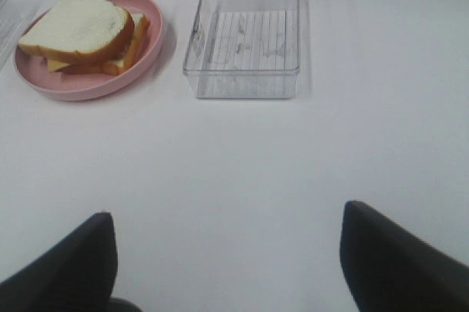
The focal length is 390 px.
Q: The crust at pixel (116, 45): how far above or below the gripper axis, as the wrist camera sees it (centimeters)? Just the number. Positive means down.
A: -0.8
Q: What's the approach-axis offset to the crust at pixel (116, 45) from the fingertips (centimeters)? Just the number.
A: 40.6
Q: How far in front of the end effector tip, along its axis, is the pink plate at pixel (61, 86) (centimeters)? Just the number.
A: 40.0
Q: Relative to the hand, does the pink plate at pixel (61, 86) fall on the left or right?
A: left
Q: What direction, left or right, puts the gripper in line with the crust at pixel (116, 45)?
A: left
